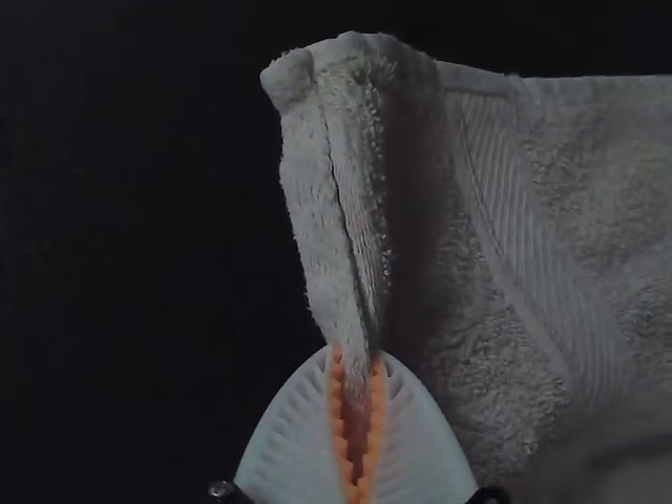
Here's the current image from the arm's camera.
Given the spot at (560, 89) and the spot at (186, 449), return the one closer to the camera. -> spot at (186, 449)
Camera distance of the spot at (281, 259)? In centimeters, please. -> 16.3
Work out which of the spot at (545, 27) and the spot at (277, 362) is closer to the camera. -> spot at (277, 362)
What is the depth value of the spot at (156, 219)? In centimeters, please. -> 16.3
How far are the spot at (545, 27) and the spot at (281, 259) from each other? In centimeters, please. -> 14.0
Is the spot at (147, 95) in excess of 7.1 centimetres from the lens? -> yes
How far do you reckon the spot at (186, 449) is from the spot at (147, 95)? In centimeters, please. -> 11.5
